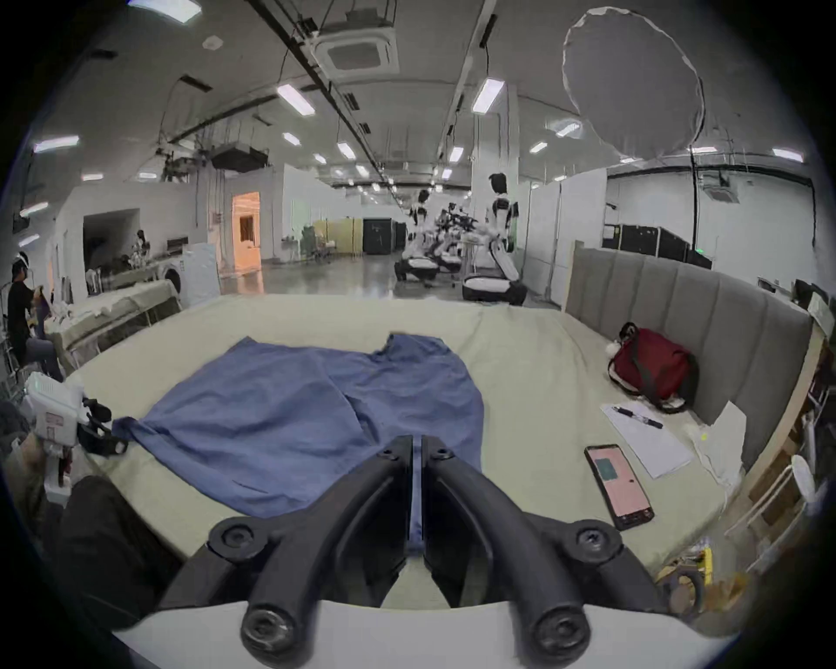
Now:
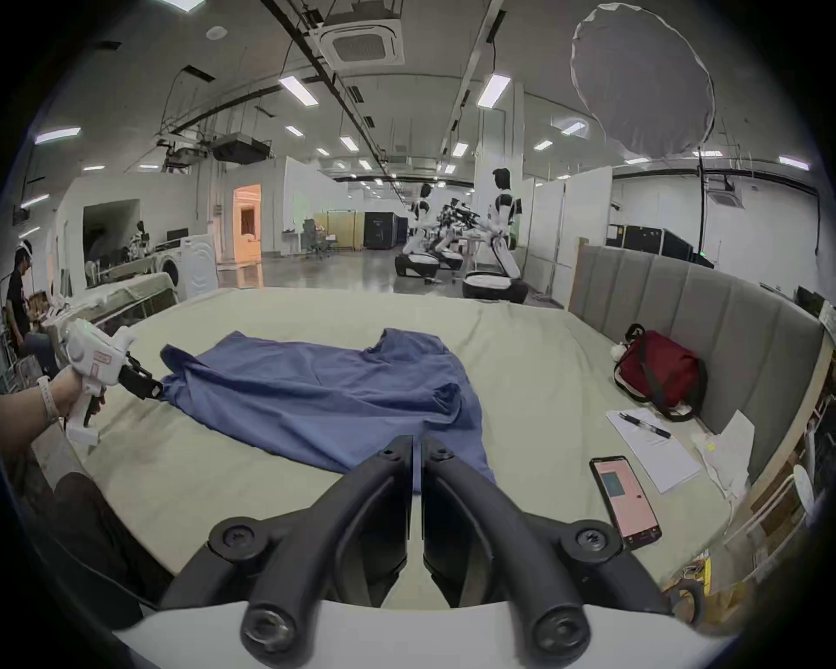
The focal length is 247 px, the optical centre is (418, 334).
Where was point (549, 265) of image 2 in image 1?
[547, 266]
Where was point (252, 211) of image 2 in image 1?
[251, 219]
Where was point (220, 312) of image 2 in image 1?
[227, 319]
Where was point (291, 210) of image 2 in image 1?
[290, 217]
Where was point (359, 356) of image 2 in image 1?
[368, 358]
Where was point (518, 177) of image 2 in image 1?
[514, 181]
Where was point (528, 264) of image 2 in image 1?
[527, 266]
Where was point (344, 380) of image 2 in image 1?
[354, 379]
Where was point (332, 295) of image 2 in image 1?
[336, 302]
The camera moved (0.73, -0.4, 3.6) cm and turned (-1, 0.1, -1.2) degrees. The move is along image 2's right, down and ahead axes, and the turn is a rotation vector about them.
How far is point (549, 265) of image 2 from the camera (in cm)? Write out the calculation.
Match in image 1: (547, 266)
Lens distortion: too large to triangulate
Depth by eye: about 311.7 cm
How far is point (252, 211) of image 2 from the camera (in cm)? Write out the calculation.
Match in image 1: (251, 219)
Lens distortion: too large to triangulate
Depth by eye: about 580.0 cm
